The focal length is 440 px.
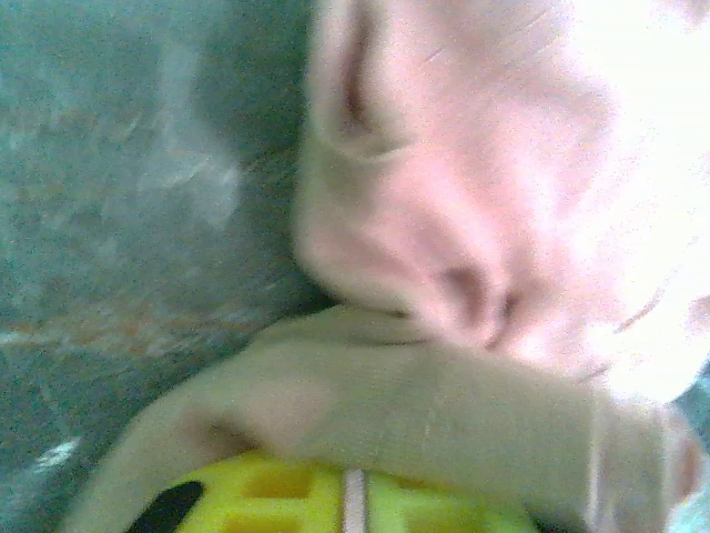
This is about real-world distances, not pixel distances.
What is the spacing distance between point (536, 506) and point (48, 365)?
7.8 cm

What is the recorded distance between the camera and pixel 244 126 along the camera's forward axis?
0.077 m

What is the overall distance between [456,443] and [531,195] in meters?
0.069

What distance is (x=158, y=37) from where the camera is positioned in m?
0.066

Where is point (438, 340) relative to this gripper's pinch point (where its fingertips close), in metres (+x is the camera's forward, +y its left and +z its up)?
(0.002, -0.018, 0.019)

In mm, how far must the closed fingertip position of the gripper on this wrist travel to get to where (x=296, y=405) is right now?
18

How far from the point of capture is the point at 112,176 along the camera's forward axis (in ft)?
0.225

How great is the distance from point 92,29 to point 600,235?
134 millimetres

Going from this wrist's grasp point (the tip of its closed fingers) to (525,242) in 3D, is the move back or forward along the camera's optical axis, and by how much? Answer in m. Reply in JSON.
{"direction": "forward", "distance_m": 0.021}

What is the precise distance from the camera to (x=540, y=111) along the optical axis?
109mm

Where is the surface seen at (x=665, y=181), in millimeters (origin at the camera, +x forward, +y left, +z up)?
(141, -103, 28)

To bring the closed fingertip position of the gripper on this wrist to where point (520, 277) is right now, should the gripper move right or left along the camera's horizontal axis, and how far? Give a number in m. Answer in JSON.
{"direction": "right", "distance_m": 0.045}

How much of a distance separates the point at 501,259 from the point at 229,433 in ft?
0.250

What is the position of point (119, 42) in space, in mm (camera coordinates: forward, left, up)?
(64, 34, 33)

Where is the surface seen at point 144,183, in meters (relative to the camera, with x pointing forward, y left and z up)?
(0.071, 0.034, 0.014)

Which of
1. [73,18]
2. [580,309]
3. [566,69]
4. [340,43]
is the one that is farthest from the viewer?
[580,309]

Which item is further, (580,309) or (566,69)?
(580,309)

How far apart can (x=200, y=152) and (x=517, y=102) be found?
75 millimetres

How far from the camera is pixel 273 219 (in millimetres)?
85

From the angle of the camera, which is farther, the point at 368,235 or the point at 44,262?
the point at 368,235

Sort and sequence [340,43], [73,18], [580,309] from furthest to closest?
[580,309] → [340,43] → [73,18]

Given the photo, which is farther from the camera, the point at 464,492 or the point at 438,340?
the point at 438,340

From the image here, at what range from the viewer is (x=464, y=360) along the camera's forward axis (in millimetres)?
89

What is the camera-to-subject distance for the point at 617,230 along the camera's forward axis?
134mm

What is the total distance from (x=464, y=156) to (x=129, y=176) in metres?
0.069

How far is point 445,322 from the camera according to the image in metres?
0.100

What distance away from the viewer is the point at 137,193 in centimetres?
7.1
